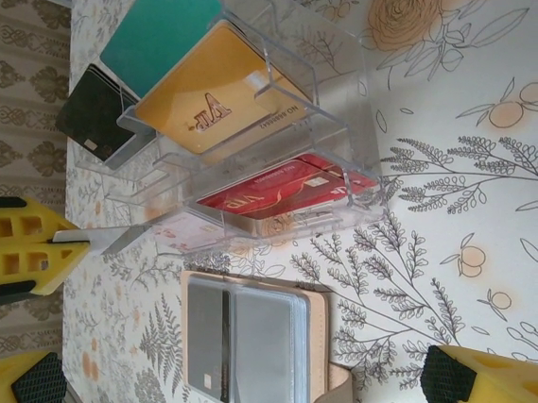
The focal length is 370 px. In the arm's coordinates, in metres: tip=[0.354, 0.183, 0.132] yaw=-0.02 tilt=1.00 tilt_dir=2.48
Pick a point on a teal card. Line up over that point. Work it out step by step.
Teal card: at (158, 31)
Spot straight below the gripper: (444, 314)
Offset right in the image ≈ -0.083 m
Offset up in the image ≈ 0.138 m
Image right, in the arm's axes = (cos(yaw), sin(yaw)) = (cos(-0.02), sin(-0.02)) = (1.000, -0.020)
Image up, in the arm's axes = (-sin(yaw), cos(yaw)) = (0.020, 1.000)
Move = offset right * image right + offset up * image up = -0.083 * (1.000, -0.020) + 0.138 * (0.020, 1.000) = (-0.080, 0.140) m
New position = tip + move = (0.354, 0.183) + (-0.080, 0.140) = (0.274, 0.323) m
Length of the move = sqrt((-0.080)^2 + 0.140^2) = 0.161 m
Lined up before moving (within 0.02 m)? 0.161 >= 0.02, so no
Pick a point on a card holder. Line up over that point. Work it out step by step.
Card holder: at (278, 381)
Spot straight below the gripper: (444, 314)
Offset right in the image ≈ -0.102 m
Offset up in the image ≈ -0.053 m
Image right, in the arm's axes = (cos(yaw), sin(yaw)) = (cos(-0.02), sin(-0.02)) = (1.000, -0.020)
Image up, in the arm's axes = (-sin(yaw), cos(yaw)) = (0.020, 1.000)
Move = offset right * image right + offset up * image up = -0.102 * (1.000, -0.020) + (-0.053) * (0.020, 1.000) = (-0.103, -0.051) m
New position = tip + move = (0.354, 0.183) + (-0.103, -0.051) = (0.251, 0.132) m
Length of the move = sqrt((-0.103)^2 + (-0.051)^2) = 0.115 m
Lined up before moving (within 0.02 m)? 0.115 >= 0.02, so no
